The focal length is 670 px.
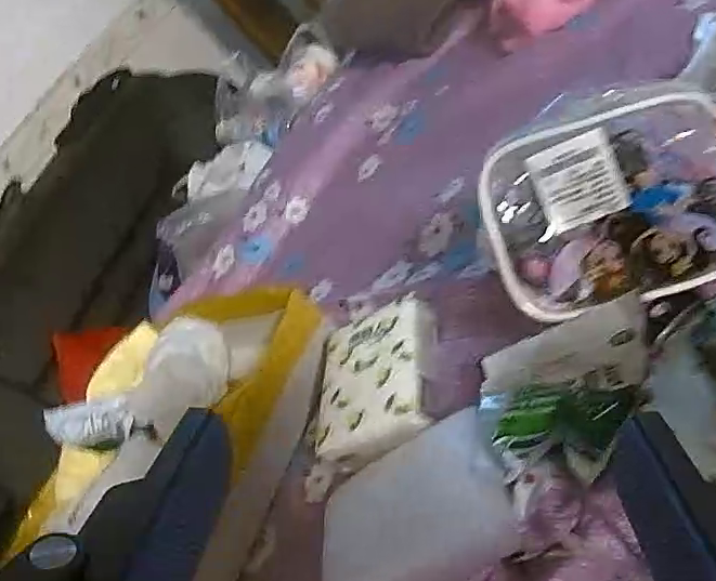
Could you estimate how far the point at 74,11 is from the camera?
1557mm

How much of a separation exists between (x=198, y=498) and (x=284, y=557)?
0.208 metres

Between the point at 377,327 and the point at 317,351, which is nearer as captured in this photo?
the point at 377,327

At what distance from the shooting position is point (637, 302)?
21.4cm

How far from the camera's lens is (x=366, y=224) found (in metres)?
0.433

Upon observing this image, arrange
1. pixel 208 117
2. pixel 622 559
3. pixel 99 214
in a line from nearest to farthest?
pixel 622 559 → pixel 99 214 → pixel 208 117

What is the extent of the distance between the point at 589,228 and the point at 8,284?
128.9 cm

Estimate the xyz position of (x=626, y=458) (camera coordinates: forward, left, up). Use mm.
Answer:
(105, -45, -29)

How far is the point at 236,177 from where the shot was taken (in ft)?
3.951

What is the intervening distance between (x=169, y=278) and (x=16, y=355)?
0.353 metres

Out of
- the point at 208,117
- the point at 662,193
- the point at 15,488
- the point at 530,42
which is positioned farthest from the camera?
the point at 208,117

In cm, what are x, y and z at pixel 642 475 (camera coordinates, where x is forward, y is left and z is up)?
(9.8, -4.5, -3.1)

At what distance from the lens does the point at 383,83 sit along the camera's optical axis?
553 mm

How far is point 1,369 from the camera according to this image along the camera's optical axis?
1.169 m

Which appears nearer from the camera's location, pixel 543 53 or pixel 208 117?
pixel 543 53

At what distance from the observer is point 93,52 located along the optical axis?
1.588 metres

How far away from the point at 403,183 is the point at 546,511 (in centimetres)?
27.0

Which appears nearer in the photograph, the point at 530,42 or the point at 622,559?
the point at 622,559

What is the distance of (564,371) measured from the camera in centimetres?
22.3

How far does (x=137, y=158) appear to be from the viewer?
141.2 centimetres

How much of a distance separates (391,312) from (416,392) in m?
0.053

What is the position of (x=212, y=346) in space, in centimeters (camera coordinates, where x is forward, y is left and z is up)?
(34.3, 7.6, -3.0)

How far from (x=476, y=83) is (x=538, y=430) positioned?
308mm
